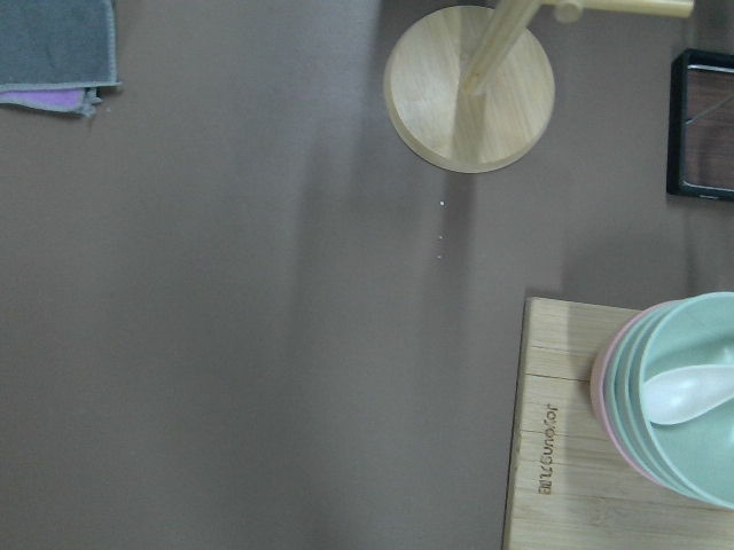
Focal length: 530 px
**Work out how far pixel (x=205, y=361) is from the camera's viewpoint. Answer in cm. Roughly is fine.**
42 centimetres

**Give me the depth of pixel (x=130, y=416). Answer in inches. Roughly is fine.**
16 inches

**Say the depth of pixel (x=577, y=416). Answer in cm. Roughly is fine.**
43 centimetres

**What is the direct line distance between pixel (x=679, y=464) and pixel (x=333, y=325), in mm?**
265 millimetres

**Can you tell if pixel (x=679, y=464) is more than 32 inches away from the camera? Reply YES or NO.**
NO

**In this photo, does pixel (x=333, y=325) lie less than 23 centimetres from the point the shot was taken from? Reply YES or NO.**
NO

